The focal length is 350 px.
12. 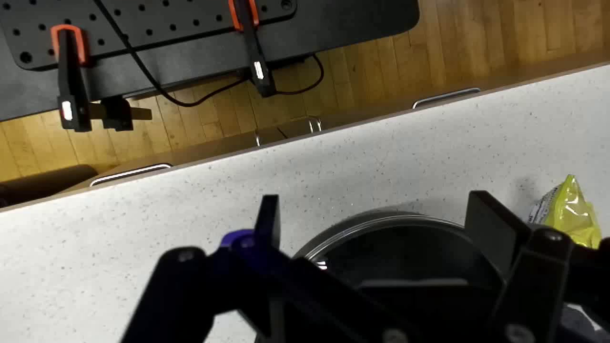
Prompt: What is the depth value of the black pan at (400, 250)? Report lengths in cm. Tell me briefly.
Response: Its depth is about 33.3cm.

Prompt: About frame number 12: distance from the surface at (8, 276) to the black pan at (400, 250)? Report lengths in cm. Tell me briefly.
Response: It's about 37.1cm.

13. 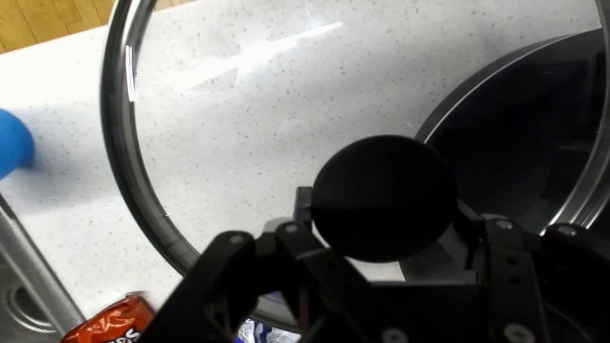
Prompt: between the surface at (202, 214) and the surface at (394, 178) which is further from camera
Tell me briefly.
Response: The surface at (202, 214) is further.

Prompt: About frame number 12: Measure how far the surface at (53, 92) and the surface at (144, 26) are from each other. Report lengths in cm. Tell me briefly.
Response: About 11.0cm, straight-line.

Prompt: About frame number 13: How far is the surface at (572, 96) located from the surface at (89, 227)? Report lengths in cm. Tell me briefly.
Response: It's about 43.6cm.

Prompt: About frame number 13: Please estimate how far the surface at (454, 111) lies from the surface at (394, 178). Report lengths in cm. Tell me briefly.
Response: Roughly 12.3cm.

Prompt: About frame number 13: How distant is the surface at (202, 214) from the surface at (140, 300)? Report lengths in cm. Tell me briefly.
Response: The distance is about 13.9cm.

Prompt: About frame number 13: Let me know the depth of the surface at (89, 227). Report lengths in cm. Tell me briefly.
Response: 36.0cm.

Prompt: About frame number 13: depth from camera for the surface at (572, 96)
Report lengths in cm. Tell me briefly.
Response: I'd estimate 23.3cm.

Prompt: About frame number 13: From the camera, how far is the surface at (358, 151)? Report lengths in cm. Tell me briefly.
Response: I'd estimate 14.1cm.

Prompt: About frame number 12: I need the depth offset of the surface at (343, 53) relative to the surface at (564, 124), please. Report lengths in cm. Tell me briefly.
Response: Roughly 80.6cm farther from the camera.

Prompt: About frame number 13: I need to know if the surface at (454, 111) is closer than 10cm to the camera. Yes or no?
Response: no

